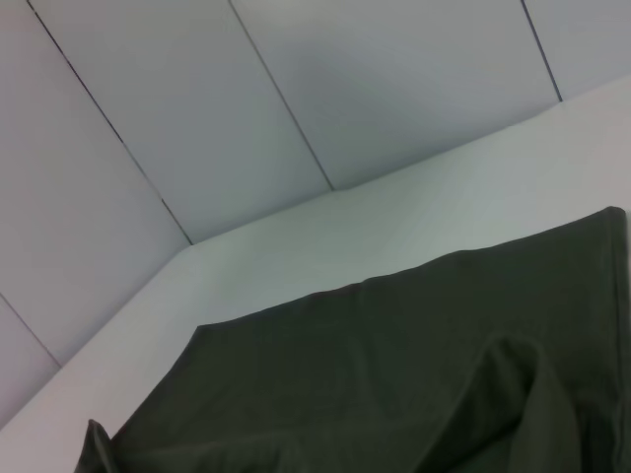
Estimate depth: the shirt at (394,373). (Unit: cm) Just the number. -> 48.9
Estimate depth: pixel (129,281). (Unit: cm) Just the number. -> 115.0
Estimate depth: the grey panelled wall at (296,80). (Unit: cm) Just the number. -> 97.3
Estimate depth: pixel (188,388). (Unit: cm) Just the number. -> 66.5
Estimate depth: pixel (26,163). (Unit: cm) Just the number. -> 103.2
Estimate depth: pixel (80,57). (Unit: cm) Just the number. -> 112.6
